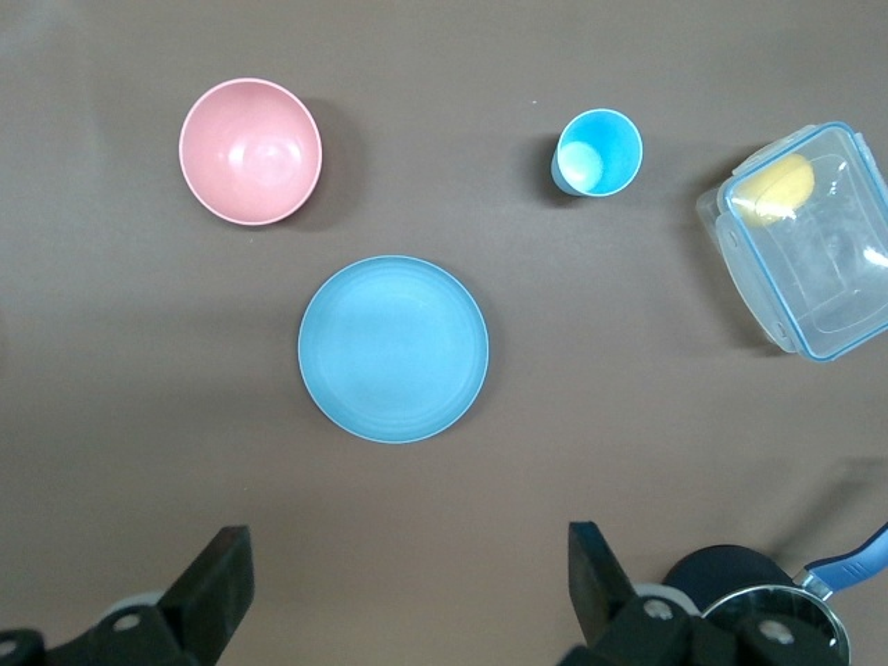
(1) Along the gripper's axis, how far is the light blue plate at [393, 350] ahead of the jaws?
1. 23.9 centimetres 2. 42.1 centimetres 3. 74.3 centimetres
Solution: 2
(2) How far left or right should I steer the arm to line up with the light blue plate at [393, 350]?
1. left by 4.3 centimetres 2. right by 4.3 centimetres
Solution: 1
